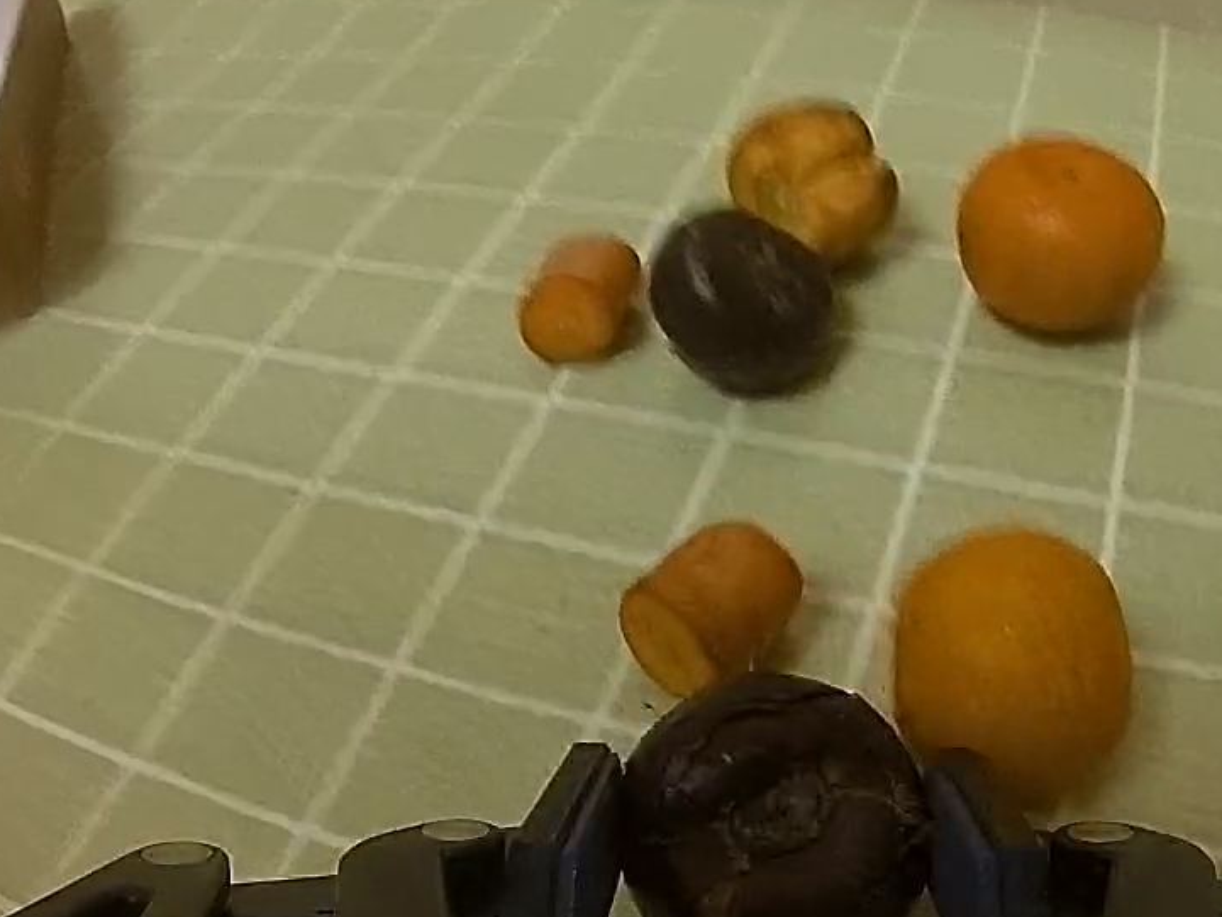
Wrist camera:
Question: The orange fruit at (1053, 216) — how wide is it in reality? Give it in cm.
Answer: 4 cm

